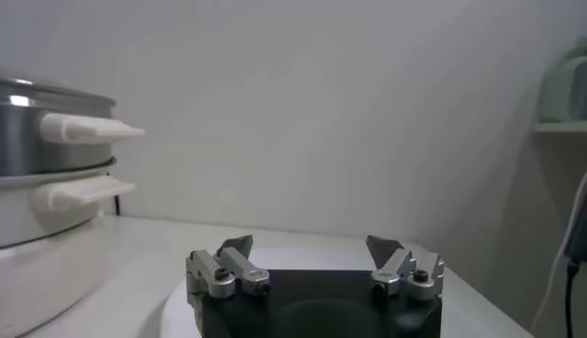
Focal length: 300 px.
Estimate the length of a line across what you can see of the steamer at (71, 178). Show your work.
Actual size ≈ 21.4 cm
Edge pixels: (71, 90), (71, 304)
Apparent size = 304 - 90 = 214 px
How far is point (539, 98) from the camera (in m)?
0.618
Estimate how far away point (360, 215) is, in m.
0.641
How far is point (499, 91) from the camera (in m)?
0.612
